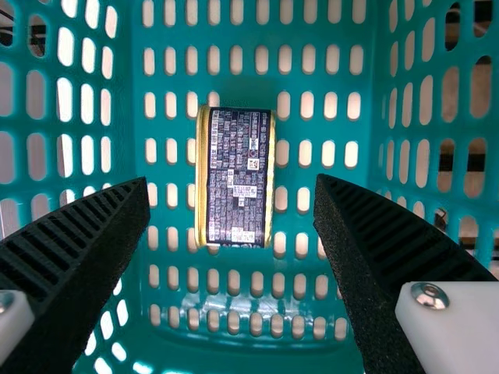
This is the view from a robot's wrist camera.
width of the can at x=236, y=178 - 5 centimetres
